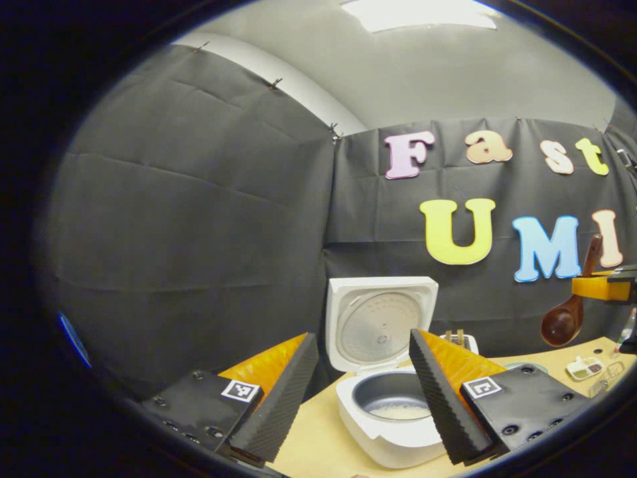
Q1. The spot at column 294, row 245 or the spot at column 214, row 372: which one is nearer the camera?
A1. spot at column 214, row 372

